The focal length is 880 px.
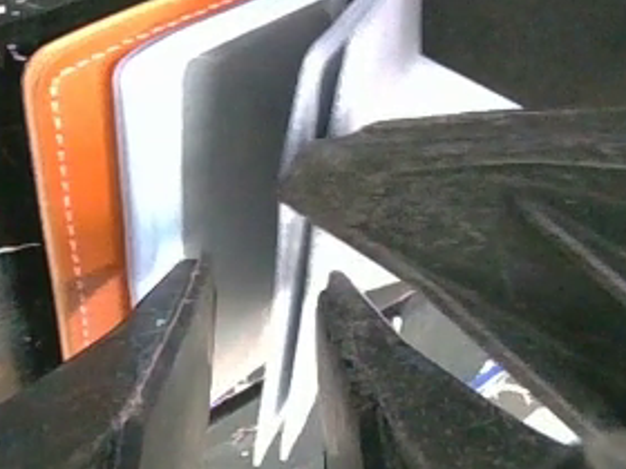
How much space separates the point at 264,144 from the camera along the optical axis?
0.160 m

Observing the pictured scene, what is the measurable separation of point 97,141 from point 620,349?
85 mm

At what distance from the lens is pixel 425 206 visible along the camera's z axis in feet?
0.427

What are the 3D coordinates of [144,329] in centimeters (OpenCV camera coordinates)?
(-2.1, 1.2, 11.0)

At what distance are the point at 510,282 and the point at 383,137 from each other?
0.029m

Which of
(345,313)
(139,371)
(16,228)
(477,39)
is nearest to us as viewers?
(139,371)

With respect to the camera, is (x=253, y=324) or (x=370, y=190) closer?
(x=370, y=190)

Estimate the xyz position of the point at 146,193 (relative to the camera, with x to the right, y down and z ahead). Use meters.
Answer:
(-0.027, -0.007, 0.141)

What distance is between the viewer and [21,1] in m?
0.129

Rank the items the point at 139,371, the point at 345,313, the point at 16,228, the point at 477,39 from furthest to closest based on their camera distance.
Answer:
the point at 477,39 > the point at 16,228 > the point at 345,313 > the point at 139,371

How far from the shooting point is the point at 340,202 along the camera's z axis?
0.134 m

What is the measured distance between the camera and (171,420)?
92 mm

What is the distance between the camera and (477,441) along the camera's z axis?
7.7cm

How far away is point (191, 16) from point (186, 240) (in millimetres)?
41

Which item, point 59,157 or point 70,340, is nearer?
point 59,157

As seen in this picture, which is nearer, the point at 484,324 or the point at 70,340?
the point at 484,324

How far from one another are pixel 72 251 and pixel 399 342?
6.2cm

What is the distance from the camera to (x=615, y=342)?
0.134 metres

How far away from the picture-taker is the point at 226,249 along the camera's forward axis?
0.553 ft

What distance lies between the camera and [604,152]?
11.2cm

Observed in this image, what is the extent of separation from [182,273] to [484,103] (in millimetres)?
95

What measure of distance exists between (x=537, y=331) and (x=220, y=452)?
13.2 centimetres

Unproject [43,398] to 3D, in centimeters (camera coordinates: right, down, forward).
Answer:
(-2.7, 1.6, 8.8)
